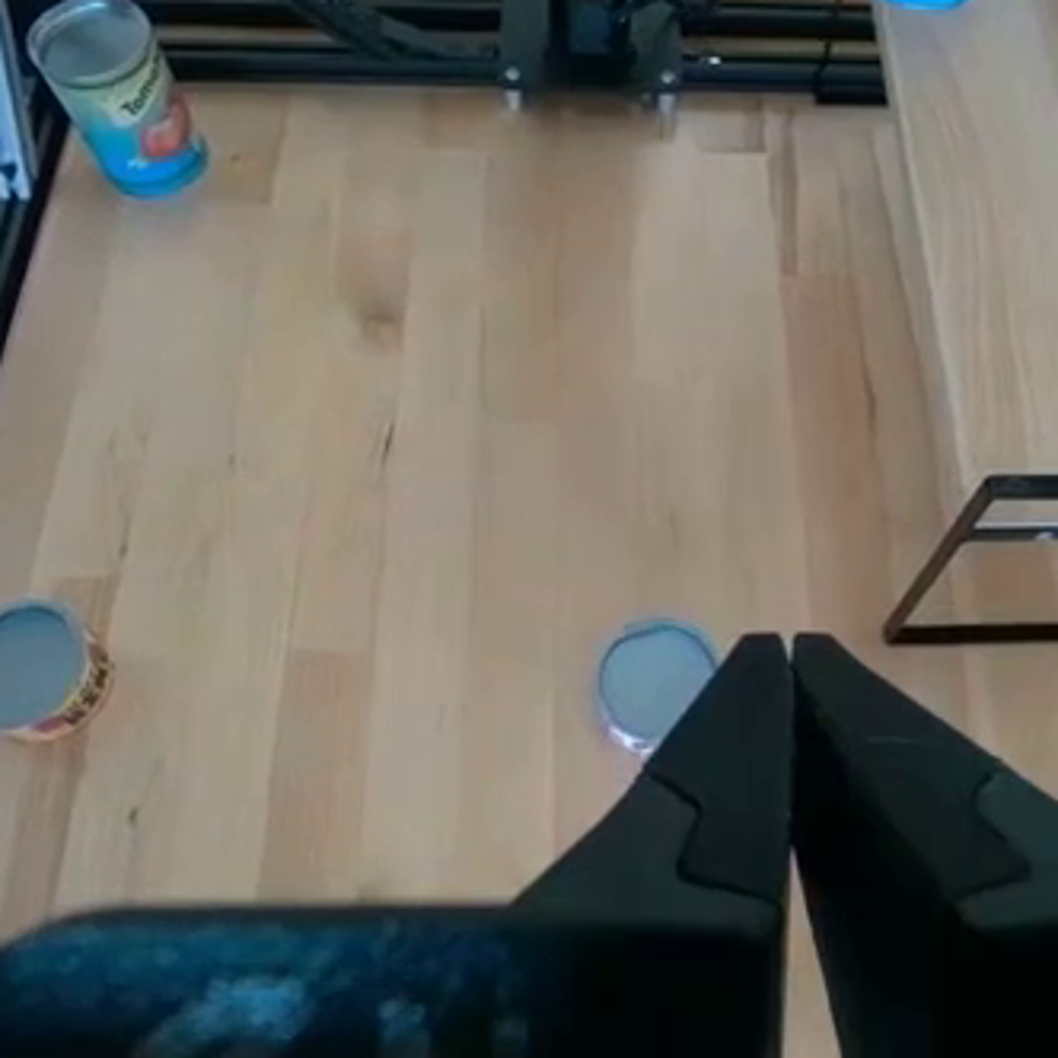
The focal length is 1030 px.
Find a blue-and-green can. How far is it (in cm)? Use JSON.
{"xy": [90, 39], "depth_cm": 59.8}
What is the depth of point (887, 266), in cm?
68.1
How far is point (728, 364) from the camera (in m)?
0.640
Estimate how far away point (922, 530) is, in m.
0.599
